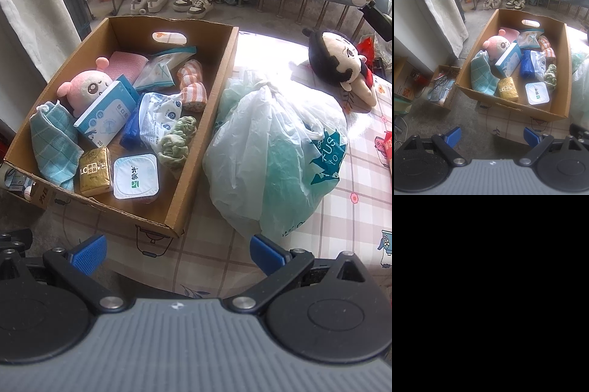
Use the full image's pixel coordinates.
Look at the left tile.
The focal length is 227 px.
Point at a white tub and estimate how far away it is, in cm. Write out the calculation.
Position in the image: (135, 176)
Opposite edges: (113, 178), (158, 174)
Apparent span = sqrt((158 - 113)**2 + (178 - 174)**2) = 45 px
Physical span ~ 6.4 cm
Depth = focal length * physical span / apparent span = 227 * 6.4 / 45 = 32.3 cm
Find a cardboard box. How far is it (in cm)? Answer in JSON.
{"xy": [201, 144], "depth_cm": 26.6}
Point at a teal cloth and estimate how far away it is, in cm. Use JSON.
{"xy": [56, 148], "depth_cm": 34.0}
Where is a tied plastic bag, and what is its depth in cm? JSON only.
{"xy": [273, 144], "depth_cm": 23.2}
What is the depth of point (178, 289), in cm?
33.3
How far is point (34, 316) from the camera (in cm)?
4.7
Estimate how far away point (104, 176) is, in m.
0.352
